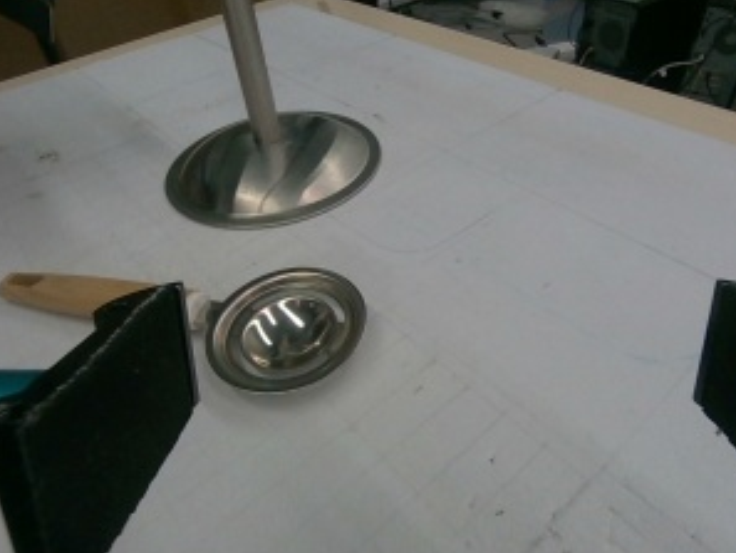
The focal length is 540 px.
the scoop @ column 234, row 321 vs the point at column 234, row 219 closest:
scoop @ column 234, row 321
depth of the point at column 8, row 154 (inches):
16.7
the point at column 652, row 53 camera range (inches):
57.1
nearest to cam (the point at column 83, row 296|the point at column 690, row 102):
point at column 83, row 296
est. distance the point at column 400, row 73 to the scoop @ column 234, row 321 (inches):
12.1
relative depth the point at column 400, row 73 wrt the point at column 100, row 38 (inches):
-44.3
